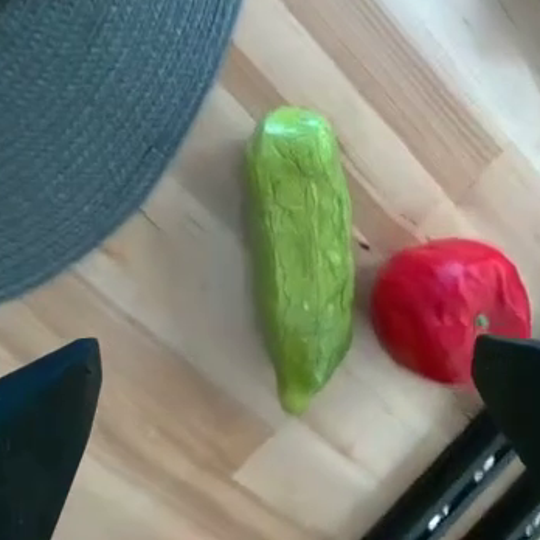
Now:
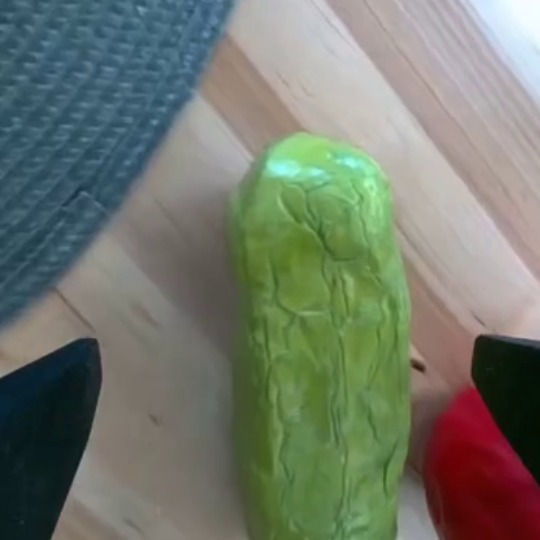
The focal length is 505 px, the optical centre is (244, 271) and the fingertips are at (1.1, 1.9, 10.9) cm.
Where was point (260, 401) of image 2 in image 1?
[269, 259]
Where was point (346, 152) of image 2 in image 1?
[309, 117]
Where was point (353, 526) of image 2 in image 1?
[325, 328]
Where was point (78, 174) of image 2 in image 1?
[148, 138]
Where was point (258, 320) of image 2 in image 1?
[265, 213]
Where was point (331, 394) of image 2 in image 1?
[307, 251]
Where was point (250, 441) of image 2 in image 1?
[264, 286]
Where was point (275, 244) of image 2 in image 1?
[272, 169]
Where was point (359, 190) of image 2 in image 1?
[315, 138]
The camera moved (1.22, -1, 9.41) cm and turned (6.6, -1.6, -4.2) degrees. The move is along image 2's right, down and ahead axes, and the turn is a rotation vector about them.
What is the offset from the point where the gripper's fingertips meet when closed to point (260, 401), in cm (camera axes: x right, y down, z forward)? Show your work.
Match in image 1: (269, 259)
Lens distortion: small
Corrected for the turn = (269, 259) rotated by (-6.6, 1.6, 4.2) degrees = (282, 320)
Shift in y = 320 - 401 = -81 px
Pixels from centre = 320 - 271 = 49 px
Depth = (focal length * move down - pixels from centre * move ahead) / shift = (505 * (-1) - 49 * 9.41) / (-81) = (-505 - 461.09) / (-81) = -966.09 / (-81) = 11.9 cm
Right of the camera = (x - centre x) * depth / focal length = (260 - 244) * 11.9 / 505 = 0.4 cm
Down from the camera = (y - centre y) * depth / focal length = (401 - 271) * 11.9 / 505 = 3.1 cm
Offset = (right, down, depth) - fingertips = (0.4, 3.1, 11.9) - (1.1, 1.9, 10.9) = (-0.7, 1.2, 1.0) cm
If I closed now, would that point be between the fingertips? maybe
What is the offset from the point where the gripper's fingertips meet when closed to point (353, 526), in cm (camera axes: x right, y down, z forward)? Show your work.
Match in image 1: (325, 328)
Lens distortion: small
Corrected for the turn = (325, 328) rotated by (-6.6, 1.6, 4.2) degrees = (335, 395)
Shift in y = 395 - 526 = -131 px
Pixels from centre = 395 - 271 = 124 px
Depth = (focal length * move down - pixels from centre * move ahead) / shift = (505 * (-1) - 124 * 9.41) / (-131) = (-505 - 1166.84) / (-131) = -1671.84 / (-131) = 12.8 cm
Right of the camera = (x - centre x) * depth / focal length = (353 - 244) * 12.8 / 505 = 2.8 cm
Down from the camera = (y - centre y) * depth / focal length = (526 - 271) * 12.8 / 505 = 6.5 cm
Offset = (right, down, depth) - fingertips = (2.8, 6.5, 12.8) - (1.1, 1.9, 10.9) = (1.7, 4.6, 1.9) cm
If I closed now, would that point be between the fingertips? no
